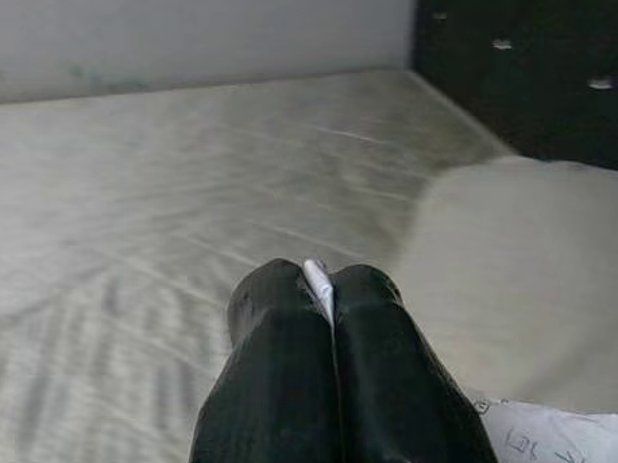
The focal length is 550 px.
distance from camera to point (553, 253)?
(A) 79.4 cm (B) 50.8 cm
(B) 50.8 cm
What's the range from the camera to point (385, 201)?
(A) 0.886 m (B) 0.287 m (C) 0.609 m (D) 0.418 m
(A) 0.886 m
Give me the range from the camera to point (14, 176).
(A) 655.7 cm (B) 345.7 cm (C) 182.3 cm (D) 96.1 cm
(D) 96.1 cm
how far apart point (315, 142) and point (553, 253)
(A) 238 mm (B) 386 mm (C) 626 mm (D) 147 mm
(C) 626 mm
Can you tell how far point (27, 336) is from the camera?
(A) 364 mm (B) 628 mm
(B) 628 mm
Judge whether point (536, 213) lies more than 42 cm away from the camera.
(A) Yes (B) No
(A) Yes
